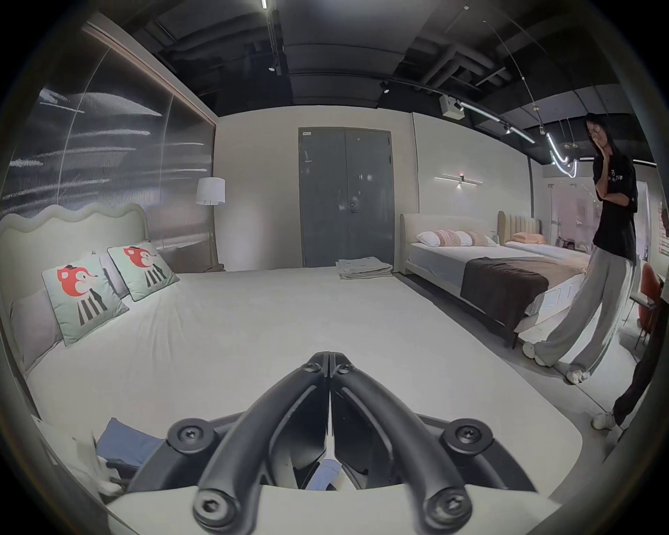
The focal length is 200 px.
- Which has the larger distance to the camera, point [268, 106] or point [386, 287]? Tell me briefly.
- The more distant is point [268, 106].
- In three-dimensional space, how far apart are point [268, 106] and point [368, 334]? Tell me briefly.
- Close to 3.50 meters.
- As seen in the photo, which lies farther from the camera: point [456, 413] or point [368, 334]? Tell me briefly.
- My answer is point [368, 334].
- I want to know how far point [470, 199] is from the camera. Tell me briefly.
- 2.97 meters, roughly.
